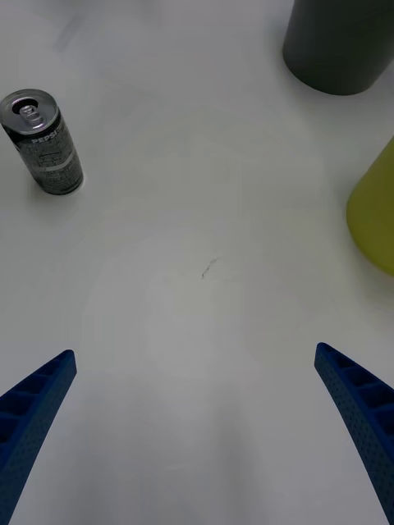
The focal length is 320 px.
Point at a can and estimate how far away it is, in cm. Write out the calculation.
Pixel: (38, 130)
Edge pixels: (17, 91), (68, 193)
Span in pixels = sqrt((68 - 17)**2 + (193 - 91)**2) = 114 px
Actual span ~ 10.8 cm
Distance = focal length * actual span / span in pixels = 320 * 10.8 / 114 = 30.3 cm
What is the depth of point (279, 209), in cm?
38.9
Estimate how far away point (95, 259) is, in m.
0.339
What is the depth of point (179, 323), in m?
0.324
